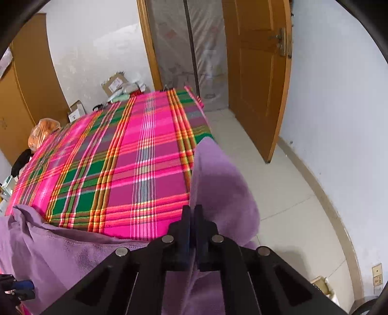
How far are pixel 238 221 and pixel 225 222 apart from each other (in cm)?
1.3

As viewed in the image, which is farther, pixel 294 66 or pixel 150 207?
pixel 294 66

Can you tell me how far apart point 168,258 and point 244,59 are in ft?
4.611

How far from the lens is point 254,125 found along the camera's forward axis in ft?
3.863

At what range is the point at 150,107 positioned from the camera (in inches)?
14.91

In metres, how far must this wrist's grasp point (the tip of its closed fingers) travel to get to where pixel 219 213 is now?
0.029

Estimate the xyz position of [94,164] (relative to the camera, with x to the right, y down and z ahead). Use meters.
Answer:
(-0.192, -0.011, 0.245)

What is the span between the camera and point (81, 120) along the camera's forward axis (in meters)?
0.456

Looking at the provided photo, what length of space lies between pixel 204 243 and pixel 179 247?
14 mm

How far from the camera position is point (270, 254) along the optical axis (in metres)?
0.061

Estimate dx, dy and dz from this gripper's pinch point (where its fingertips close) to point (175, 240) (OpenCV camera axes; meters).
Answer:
(-0.011, 0.003, -0.051)

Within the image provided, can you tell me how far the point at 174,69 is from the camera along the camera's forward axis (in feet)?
4.357

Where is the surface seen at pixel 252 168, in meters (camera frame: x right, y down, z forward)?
(0.465, -0.015, 1.096)

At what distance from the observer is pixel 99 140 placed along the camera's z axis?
1.007ft

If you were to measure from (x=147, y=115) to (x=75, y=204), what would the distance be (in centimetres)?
26.7

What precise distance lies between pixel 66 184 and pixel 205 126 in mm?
307

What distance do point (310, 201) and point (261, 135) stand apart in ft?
2.142

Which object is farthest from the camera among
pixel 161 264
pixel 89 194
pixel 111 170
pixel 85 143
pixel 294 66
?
pixel 294 66

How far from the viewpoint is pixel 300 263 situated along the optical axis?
0.566 meters

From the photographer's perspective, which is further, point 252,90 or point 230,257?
point 252,90

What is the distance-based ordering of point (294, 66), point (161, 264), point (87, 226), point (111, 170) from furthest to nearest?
point (294, 66)
point (111, 170)
point (87, 226)
point (161, 264)

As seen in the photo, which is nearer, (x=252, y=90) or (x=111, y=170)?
(x=111, y=170)

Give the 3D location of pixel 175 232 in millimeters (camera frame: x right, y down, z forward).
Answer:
(-11, 39, 88)

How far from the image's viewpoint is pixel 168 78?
1.385 m

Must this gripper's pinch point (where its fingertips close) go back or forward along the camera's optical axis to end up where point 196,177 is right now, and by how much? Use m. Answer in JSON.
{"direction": "forward", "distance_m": 0.035}

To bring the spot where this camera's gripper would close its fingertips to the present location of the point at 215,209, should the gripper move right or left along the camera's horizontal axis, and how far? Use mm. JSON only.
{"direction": "right", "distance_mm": 22}

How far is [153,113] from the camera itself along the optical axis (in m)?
0.353
